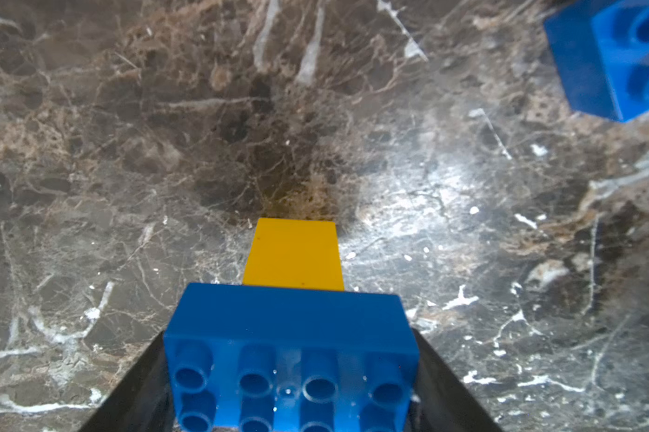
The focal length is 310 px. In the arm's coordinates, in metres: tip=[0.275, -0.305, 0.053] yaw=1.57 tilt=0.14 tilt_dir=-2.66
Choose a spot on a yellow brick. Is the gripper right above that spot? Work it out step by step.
Yellow brick: at (293, 254)
Where the gripper would land: (287, 348)
Offset right in the image ~ 0.001 m
Offset up in the image ~ 0.018 m
Image right, in the arm's axes = (cos(yaw), sin(yaw)) = (cos(1.57), sin(1.57)) = (0.001, 1.000)
Image up, in the arm's axes = (-sin(yaw), cos(yaw)) = (-1.000, 0.001)
Move = offset right * image right + offset up * image up = 0.001 * (0.001, 1.000) + 0.018 * (-1.000, 0.001) = (-0.018, 0.001) m
Goal = tip + move = (0.275, -0.305) + (-0.018, 0.001) = (0.257, -0.304) m
Distance to move = sqrt((-0.018)**2 + 0.001**2) = 0.018 m
Lined up (within 0.02 m)? 0.018 < 0.02, so yes
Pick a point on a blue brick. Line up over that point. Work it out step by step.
Blue brick: at (291, 327)
Where the gripper would land: (287, 348)
Offset right in the image ~ 0.002 m
Offset up in the image ~ 0.017 m
Image right, in the arm's axes = (cos(yaw), sin(yaw)) = (cos(1.57), sin(1.57)) = (0.001, 1.000)
Image up, in the arm's axes = (-sin(yaw), cos(yaw)) = (-1.000, 0.001)
Move = offset right * image right + offset up * image up = 0.002 * (0.001, 1.000) + 0.017 * (-1.000, 0.001) = (-0.017, 0.002) m
Goal = tip + move = (0.275, -0.305) + (-0.017, 0.002) = (0.258, -0.303) m
Distance to move = sqrt((-0.017)**2 + 0.002**2) = 0.017 m
Already lined up (within 0.02 m)? 0.017 < 0.02, so yes
